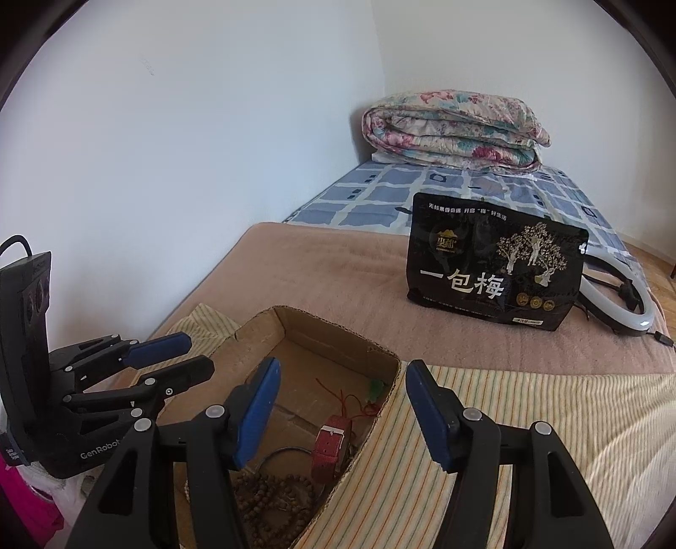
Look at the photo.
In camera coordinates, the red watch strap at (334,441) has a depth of 7 inches.
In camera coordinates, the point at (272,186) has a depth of 24 inches.
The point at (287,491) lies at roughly 7 inches from the camera.
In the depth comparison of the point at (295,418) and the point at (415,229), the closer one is the point at (295,418).
